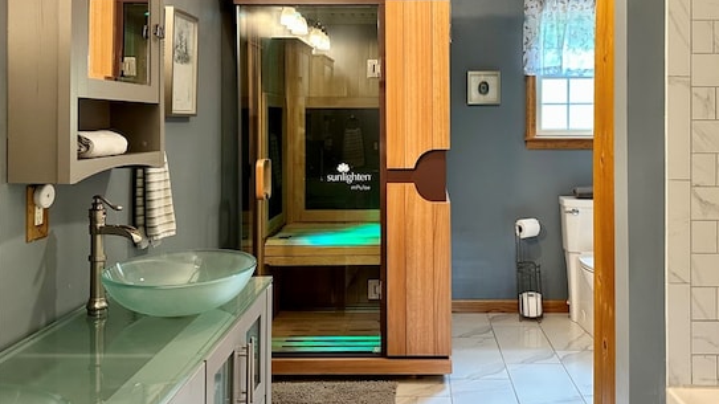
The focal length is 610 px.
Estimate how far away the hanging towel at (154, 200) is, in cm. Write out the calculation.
Endpoints: (146, 166), (156, 243)
True size ≈ 26.3 cm
Apparent size = sqrt((156 - 146)^2 + (243 - 166)^2) = 78 px
Depth = focal length * true size / apparent size = 610 * 26.3 / 78 = 205.7 cm
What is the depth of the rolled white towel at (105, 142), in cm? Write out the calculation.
Endpoints: (78, 145), (128, 142)
True size ≈ 13.2 cm
Apparent size = sqrt((128 - 78)^2 + (145 - 142)^2) = 50 px
Depth = focal length * true size / apparent size = 610 * 13.2 / 50 = 161.0 cm
